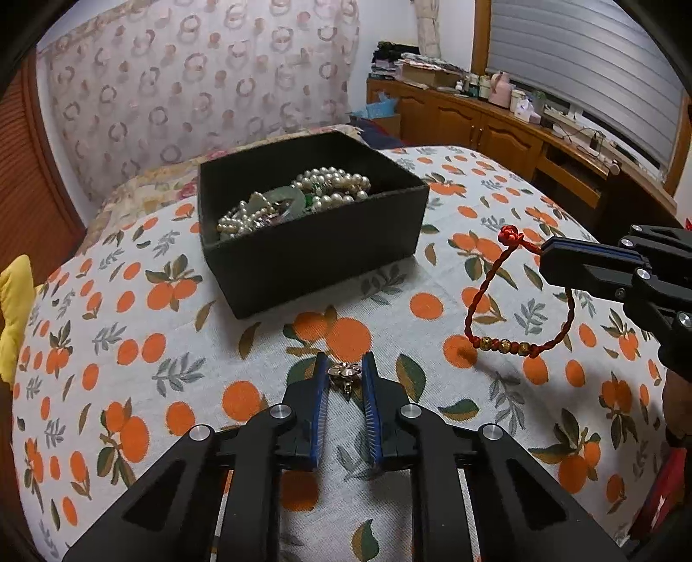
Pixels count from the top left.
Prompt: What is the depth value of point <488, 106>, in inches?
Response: Looks like 41.2 in.

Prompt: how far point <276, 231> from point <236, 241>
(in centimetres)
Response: That's roughly 1.9 cm.

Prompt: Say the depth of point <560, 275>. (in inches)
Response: Close to 3.4 in.

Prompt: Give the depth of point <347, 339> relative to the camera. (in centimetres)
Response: About 14.3 cm.

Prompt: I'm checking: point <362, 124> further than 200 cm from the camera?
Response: No

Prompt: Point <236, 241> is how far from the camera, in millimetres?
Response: It's about 109 mm away.

